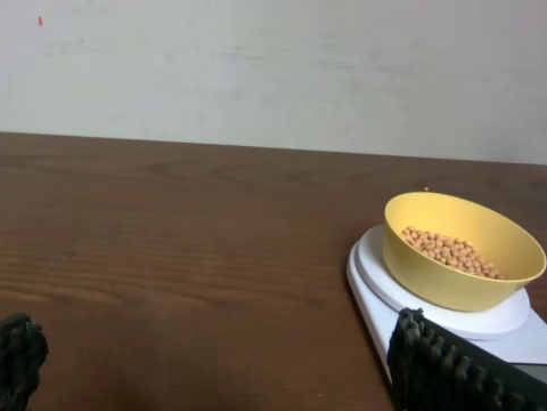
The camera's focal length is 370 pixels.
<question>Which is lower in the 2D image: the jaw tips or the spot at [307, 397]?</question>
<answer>the spot at [307, 397]</answer>
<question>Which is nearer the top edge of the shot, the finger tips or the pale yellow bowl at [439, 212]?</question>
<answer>the pale yellow bowl at [439, 212]</answer>
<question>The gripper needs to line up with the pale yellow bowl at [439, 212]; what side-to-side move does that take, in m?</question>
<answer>0.209 meters right</answer>
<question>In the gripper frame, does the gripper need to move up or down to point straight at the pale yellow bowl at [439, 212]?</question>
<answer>down</answer>
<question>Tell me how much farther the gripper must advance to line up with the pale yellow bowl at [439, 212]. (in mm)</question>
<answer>241 millimeters</answer>
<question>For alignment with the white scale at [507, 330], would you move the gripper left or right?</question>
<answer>right</answer>
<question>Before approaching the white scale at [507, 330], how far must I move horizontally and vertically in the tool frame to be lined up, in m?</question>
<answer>0.217 meters right / 0.133 meters down</answer>
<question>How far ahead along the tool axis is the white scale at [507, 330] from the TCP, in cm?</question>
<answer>13.6 centimeters</answer>
